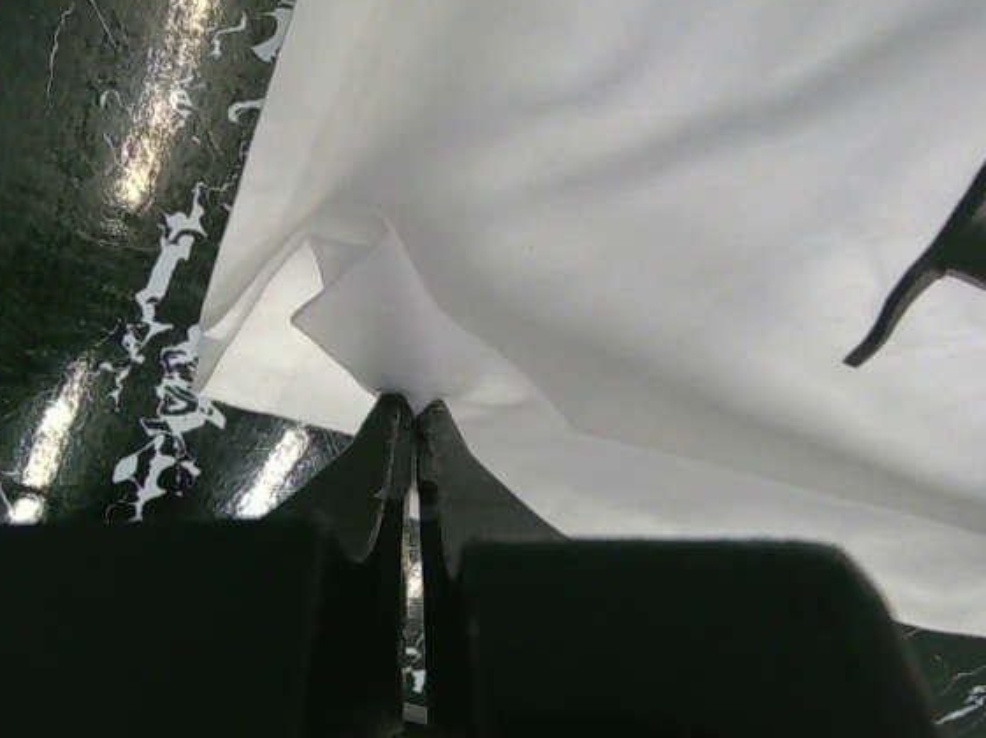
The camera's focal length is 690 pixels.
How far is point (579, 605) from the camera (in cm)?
3.2
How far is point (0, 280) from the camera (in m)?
0.201
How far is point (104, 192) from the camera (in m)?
0.188
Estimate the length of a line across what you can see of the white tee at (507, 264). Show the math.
True size ~ 21.2 cm
Endpoints: (217, 264), (911, 264)
Size in pixels = 911 - 217 = 694 px
